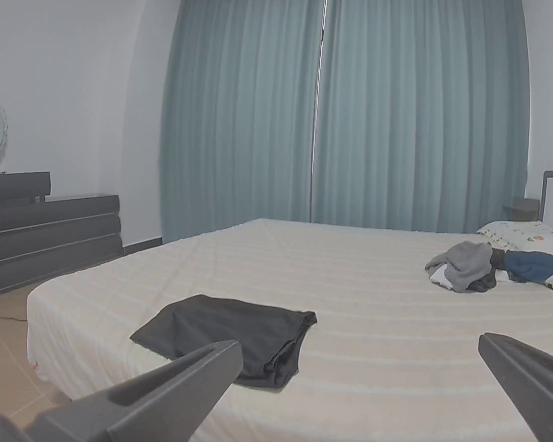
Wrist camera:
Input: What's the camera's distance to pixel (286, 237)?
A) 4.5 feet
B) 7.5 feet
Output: A)
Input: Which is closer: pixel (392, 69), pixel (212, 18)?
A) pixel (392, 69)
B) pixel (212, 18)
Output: A)
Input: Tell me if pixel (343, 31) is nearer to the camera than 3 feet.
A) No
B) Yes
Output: A)
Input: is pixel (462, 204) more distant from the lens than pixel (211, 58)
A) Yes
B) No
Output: B)
